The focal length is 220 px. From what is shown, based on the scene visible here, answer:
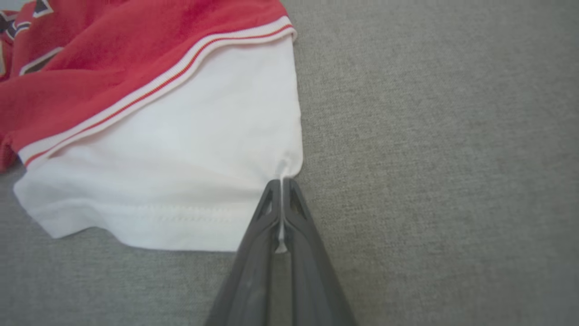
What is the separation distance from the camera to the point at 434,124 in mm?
96

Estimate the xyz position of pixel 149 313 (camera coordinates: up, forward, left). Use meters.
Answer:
(-0.057, 0.090, 0.060)

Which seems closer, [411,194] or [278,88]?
[411,194]

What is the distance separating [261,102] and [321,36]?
0.059 metres

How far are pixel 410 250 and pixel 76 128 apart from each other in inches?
7.12

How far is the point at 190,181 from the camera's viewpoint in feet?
0.336

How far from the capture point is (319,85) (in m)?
0.115

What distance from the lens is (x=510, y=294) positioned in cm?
7.6

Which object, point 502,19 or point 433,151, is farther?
point 502,19

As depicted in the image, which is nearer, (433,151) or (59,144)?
(433,151)

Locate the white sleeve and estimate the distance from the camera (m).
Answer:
(180, 150), 0.114 m

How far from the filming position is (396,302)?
7.9cm

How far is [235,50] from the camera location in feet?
0.415

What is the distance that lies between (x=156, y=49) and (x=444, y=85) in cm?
16.2

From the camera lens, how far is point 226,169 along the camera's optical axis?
0.108 metres

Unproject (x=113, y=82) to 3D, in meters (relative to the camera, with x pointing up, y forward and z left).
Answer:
(0.058, 0.127, 0.106)

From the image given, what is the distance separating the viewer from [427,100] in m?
0.101

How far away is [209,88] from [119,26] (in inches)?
2.67
